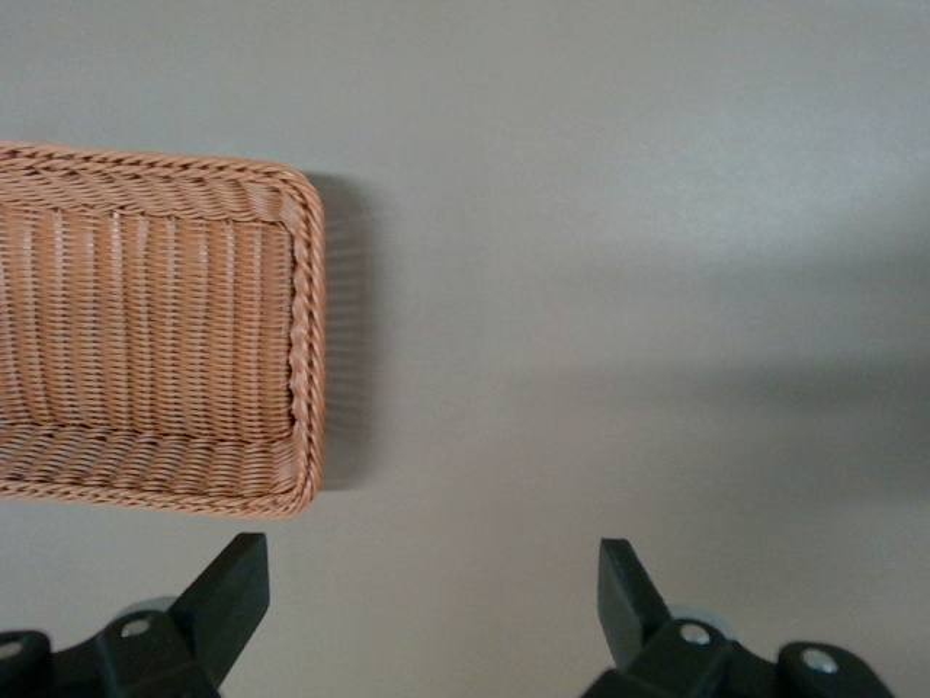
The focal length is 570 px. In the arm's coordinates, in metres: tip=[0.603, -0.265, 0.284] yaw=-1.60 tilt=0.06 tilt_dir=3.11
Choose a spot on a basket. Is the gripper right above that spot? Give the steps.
Basket: pixel (163, 294)
Where the gripper would land: (456, 380)
Gap right in the image ≈ -0.223 m
Gap up in the image ≈ 0.072 m
Image right, in the arm's axes = (cos(yaw), sin(yaw)) = (cos(-1.60), sin(-1.60)) = (-0.029, -1.000)
Image up, in the arm's axes = (-sin(yaw), cos(yaw)) = (1.000, -0.029)
Move = gap right × image right + gap up × image up = -0.223 × (-0.029, -1.000) + 0.072 × (1.000, -0.029) = (0.078, 0.221) m
Goal = tip + move = (0.603, -0.265) + (0.078, 0.221) = (0.681, -0.044) m
Length of the move = √(0.078² + 0.221²) = 0.234 m
Lined up (within 0.02 m)? 0.234 ≥ 0.02, so no
